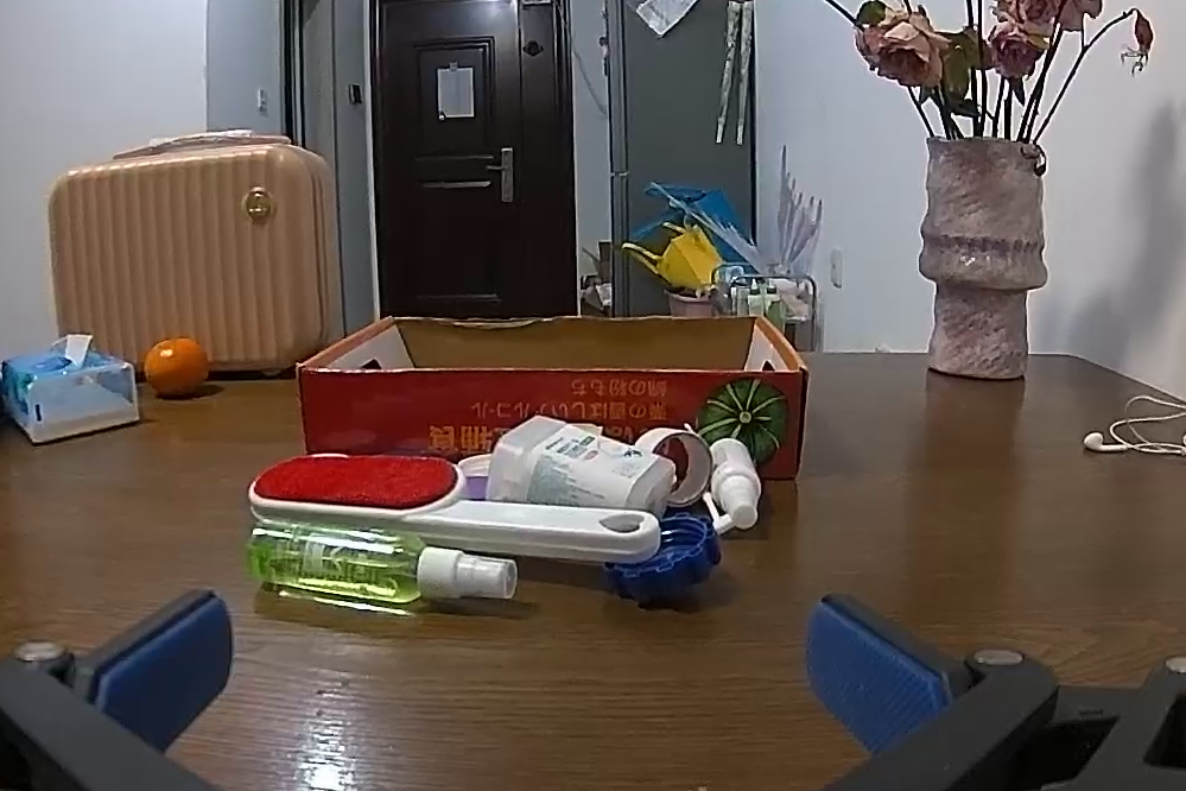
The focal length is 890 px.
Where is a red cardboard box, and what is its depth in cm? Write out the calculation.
Pixel: (411, 384)
Opposite edges: (299, 371), (804, 401)
Span in pixels = √((804 - 299)² + (401 - 371)²) = 506 px
Actual span ≈ 31.5 cm
Depth = focal length × actual span / span in pixels = 890 × 31.5 / 506 = 55.4 cm
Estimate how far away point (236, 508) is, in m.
0.504
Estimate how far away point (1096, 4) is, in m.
0.625
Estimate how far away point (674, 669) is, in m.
0.326
